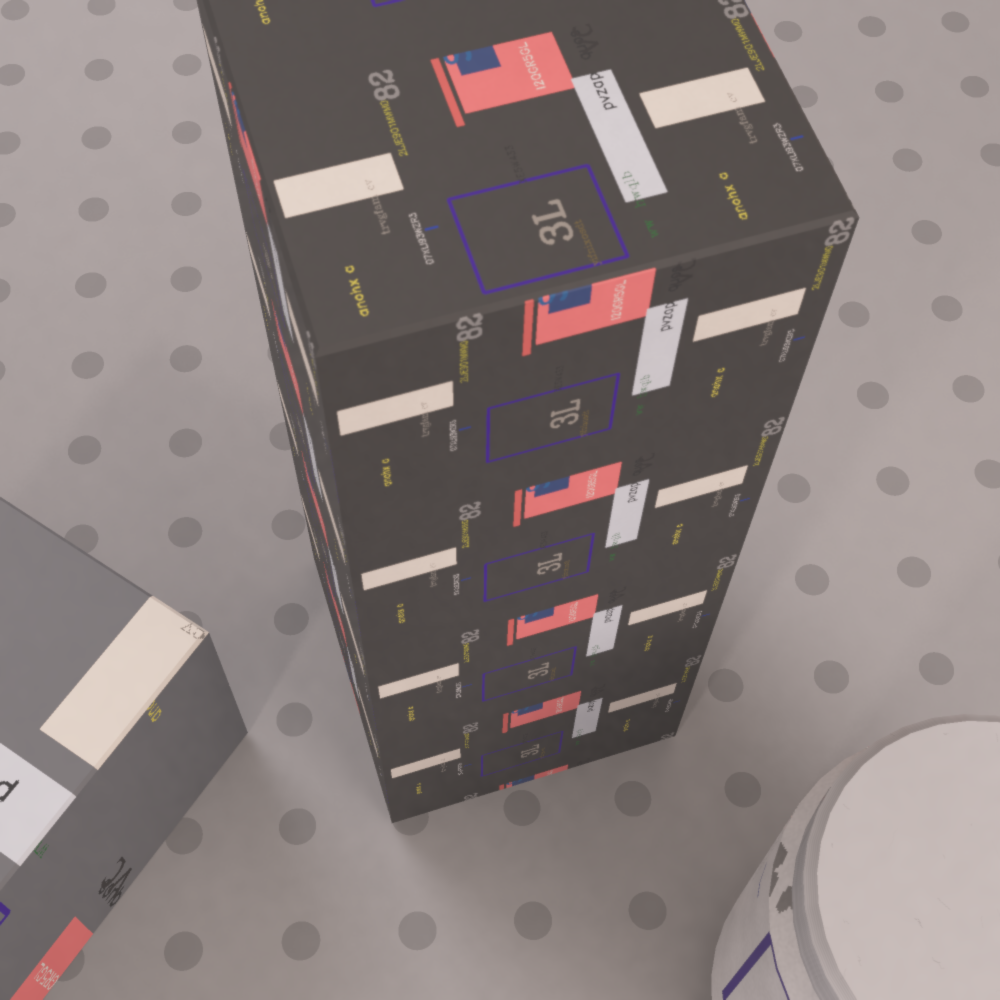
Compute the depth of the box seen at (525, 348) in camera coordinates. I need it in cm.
20.5 cm
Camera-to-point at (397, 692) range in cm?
30.0 cm
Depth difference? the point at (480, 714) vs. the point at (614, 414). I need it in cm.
9.7 cm
